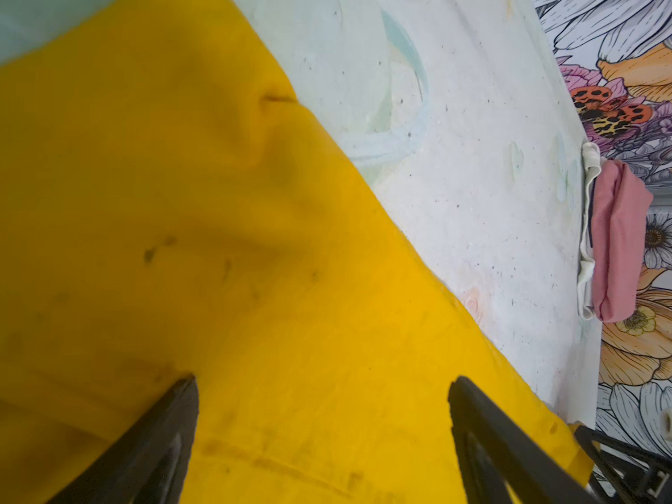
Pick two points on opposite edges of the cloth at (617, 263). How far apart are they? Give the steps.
Real size ≈ 21.9 cm
Endpoints: (612, 321), (626, 164)
Apparent size = √((626 − 612)² + (321 − 164)²) = 158 px
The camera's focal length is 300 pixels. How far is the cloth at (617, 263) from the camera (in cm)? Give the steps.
Distance from the camera = focal length × real size ÷ apparent size = 300 × 21.9 ÷ 158 = 41.6 cm
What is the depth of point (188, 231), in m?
0.100
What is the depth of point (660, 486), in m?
0.303
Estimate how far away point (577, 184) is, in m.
0.455
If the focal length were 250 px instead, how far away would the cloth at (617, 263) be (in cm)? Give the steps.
Distance from the camera = focal length × real size ÷ apparent size = 250 × 21.9 ÷ 158 = 34.7 cm
